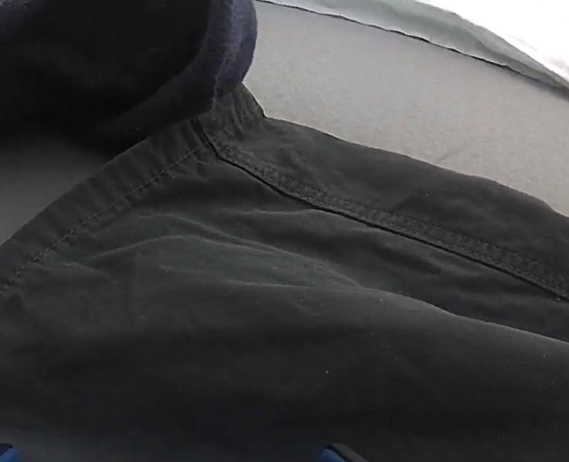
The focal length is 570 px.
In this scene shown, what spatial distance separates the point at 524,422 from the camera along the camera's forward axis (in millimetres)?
182

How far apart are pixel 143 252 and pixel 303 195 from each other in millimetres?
90

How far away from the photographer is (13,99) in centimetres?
24.8

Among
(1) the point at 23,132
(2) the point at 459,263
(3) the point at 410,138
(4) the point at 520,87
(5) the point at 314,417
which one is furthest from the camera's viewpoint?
(4) the point at 520,87

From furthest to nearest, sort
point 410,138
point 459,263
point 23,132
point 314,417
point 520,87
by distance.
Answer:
1. point 520,87
2. point 410,138
3. point 23,132
4. point 459,263
5. point 314,417

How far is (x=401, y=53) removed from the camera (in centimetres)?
41.6

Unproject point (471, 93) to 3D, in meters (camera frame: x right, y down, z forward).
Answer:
(0.136, -0.100, 0.387)

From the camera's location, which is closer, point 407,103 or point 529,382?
point 529,382

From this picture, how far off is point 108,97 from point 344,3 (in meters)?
0.269

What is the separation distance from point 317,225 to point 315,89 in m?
0.130

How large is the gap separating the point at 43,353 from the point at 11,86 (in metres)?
0.139

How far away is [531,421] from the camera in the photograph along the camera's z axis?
0.600 feet

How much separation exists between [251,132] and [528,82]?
26.3 cm

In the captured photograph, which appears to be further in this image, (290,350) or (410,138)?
(410,138)

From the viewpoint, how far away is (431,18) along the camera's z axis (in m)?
0.442

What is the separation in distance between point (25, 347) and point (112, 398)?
0.120ft

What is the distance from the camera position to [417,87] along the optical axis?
379mm

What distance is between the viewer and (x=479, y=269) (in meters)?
0.241

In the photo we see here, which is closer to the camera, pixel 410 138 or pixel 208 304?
pixel 208 304

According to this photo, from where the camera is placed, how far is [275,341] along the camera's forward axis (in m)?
0.182

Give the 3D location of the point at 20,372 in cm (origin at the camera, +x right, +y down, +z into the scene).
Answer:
(-8.9, 4.7, 17.3)

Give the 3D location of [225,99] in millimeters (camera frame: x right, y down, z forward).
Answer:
(-28, -68, 285)

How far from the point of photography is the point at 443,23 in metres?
0.441
